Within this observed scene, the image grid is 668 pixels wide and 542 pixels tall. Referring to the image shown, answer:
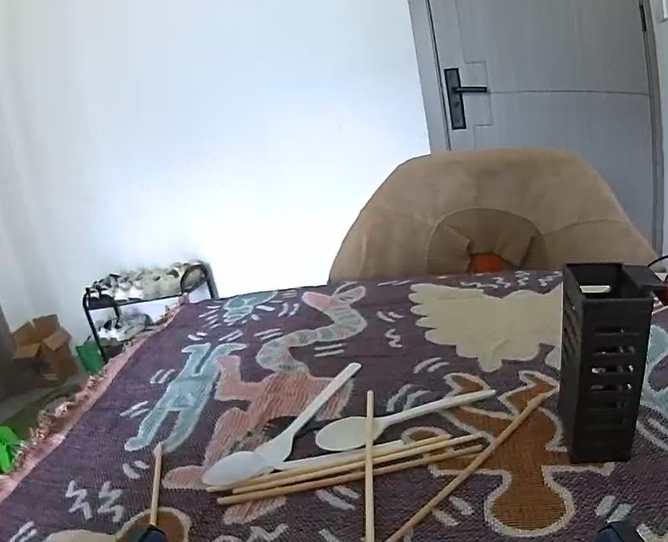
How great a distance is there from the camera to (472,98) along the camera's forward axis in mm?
1730

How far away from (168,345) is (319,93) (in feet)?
4.784

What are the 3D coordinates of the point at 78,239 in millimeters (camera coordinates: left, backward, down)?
(1326, -2378, -224)

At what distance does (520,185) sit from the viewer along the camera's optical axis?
82.7cm

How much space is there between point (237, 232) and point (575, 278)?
1.930 meters

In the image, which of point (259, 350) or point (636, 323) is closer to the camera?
point (636, 323)

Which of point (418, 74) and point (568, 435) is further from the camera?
point (418, 74)

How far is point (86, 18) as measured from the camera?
6.433 ft

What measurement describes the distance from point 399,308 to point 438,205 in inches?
13.14

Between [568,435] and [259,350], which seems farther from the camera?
[259,350]

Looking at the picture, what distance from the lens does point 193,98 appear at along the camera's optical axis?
6.538 feet

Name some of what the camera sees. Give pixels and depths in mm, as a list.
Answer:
- tan chair (495, 213): 848 mm
- black slotted utensil holder (608, 371): 274 mm

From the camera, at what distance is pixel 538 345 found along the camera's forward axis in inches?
18.33

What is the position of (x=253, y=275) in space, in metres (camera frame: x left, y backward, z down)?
(0.354, -2.202, 0.013)

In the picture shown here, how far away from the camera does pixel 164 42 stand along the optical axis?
193.5cm

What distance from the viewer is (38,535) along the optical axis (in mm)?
324

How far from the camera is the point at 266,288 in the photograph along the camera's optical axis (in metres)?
2.203

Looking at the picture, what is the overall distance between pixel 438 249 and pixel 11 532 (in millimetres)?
769
